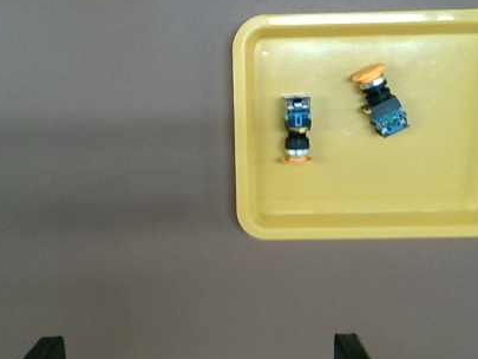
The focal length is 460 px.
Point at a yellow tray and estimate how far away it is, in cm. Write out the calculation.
Location: (442, 177)
Edges: (383, 13), (387, 237)
Size in the image = √((387 − 383)² + (237 − 13)²) = 224 px
Physical size ≈ 25.9 cm
Distance = focal length × physical size / size in the image = 460 × 25.9 / 224 = 53.2 cm
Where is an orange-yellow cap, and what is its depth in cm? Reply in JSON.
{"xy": [365, 74], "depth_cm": 50.6}
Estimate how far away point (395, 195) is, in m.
0.571
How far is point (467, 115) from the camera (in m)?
0.543
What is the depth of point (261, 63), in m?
0.537
